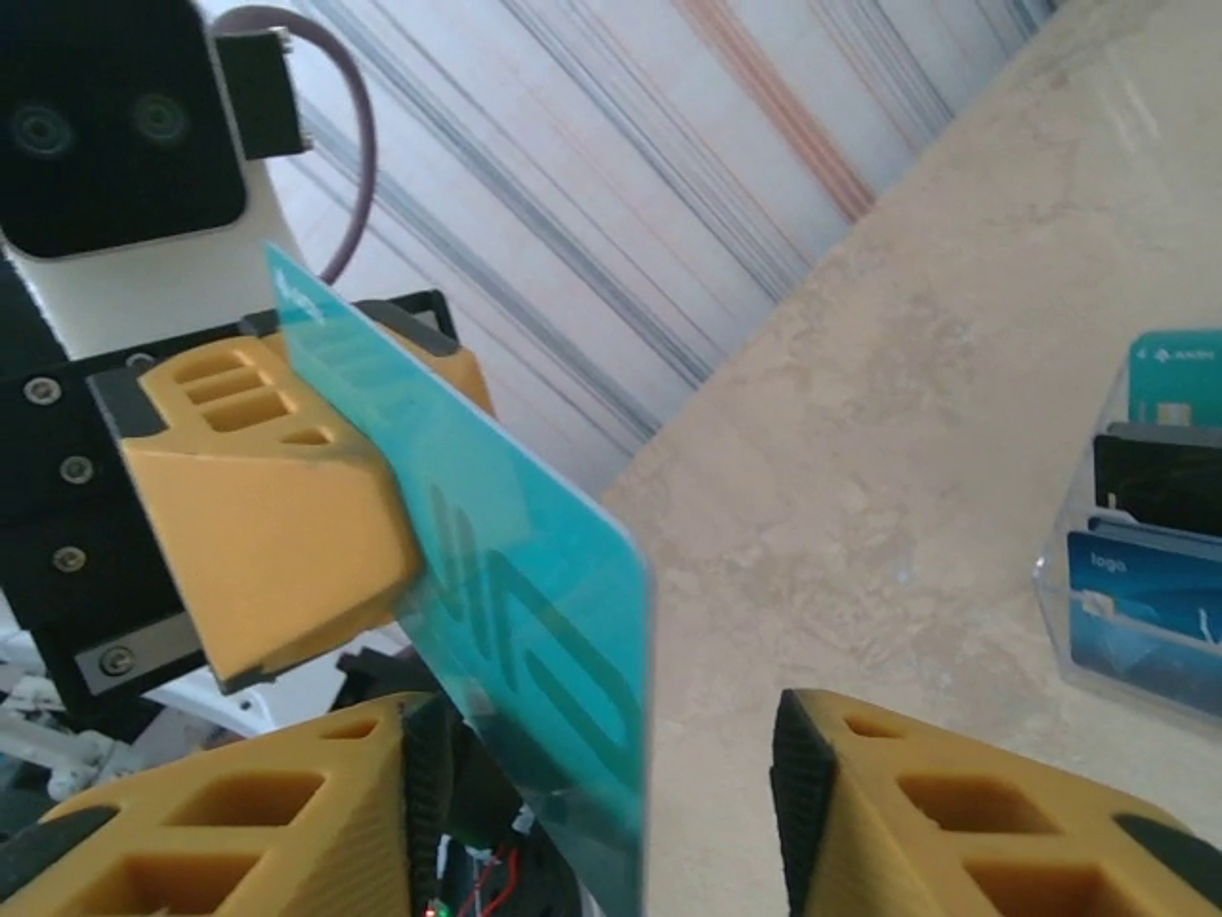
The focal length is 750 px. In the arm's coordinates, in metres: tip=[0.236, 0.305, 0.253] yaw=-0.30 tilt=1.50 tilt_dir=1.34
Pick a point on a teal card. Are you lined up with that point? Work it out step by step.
Teal card: pixel (516, 631)
Going straight down, the gripper lands at: (612, 725)
Error right in the image ≈ 0.010 m, after correcting for the viewing angle (in raw pixels, the point is left of the landing spot)
Error up in the image ≈ -0.009 m, after correcting for the viewing angle (in raw pixels, the point is above the landing spot)
Image right, in the arm's axes = (cos(yaw), sin(yaw)) = (cos(-0.30), sin(-0.30)) = (0.955, -0.296)
Image up, in the arm's axes = (-sin(yaw), cos(yaw)) = (0.296, 0.955)
Move = error right × image right + error up × image up = 0.010 × (0.955, -0.296) + (-0.009) × (0.296, 0.955) = (0.007, -0.012) m
Target = tip + move = (0.236, 0.305) + (0.007, -0.012) = (0.243, 0.293) m
Distance to move = √(0.007² + (-0.012)²) = 0.014 m
Lined up (within 0.02 m)? 0.014 < 0.02, so yes
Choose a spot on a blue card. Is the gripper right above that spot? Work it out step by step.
Blue card: pixel (1146, 597)
Going straight down, the gripper lands at: (612, 725)
Error right in the image ≈ 0.065 m
Error up in the image ≈ 0.131 m
Image right, in the arm's axes = (cos(yaw), sin(yaw)) = (cos(-0.30), sin(-0.30)) = (0.955, -0.296)
Image up, in the arm's axes = (-sin(yaw), cos(yaw)) = (0.296, 0.955)
Move = error right × image right + error up × image up = 0.065 × (0.955, -0.296) + 0.131 × (0.296, 0.955) = (0.101, 0.106) m
Target = tip + move = (0.236, 0.305) + (0.101, 0.106) = (0.337, 0.411) m
Distance to move = √(0.101² + 0.106²) = 0.146 m
Lined up (within 0.02 m)? 0.146 ≥ 0.02, so no
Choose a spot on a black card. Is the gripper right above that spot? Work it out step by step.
Black card: pixel (1161, 478)
Going straight down, the gripper lands at: (612, 725)
Error right in the image ≈ 0.093 m
Error up in the image ≈ 0.156 m
Image right, in the arm's axes = (cos(yaw), sin(yaw)) = (cos(-0.30), sin(-0.30)) = (0.955, -0.296)
Image up, in the arm's axes = (-sin(yaw), cos(yaw)) = (0.296, 0.955)
Move = error right × image right + error up × image up = 0.093 × (0.955, -0.296) + 0.156 × (0.296, 0.955) = (0.135, 0.121) m
Target = tip + move = (0.236, 0.305) + (0.135, 0.121) = (0.371, 0.426) m
Distance to move = √(0.135² + 0.121²) = 0.181 m
Lined up (within 0.02 m)? 0.181 ≥ 0.02, so no
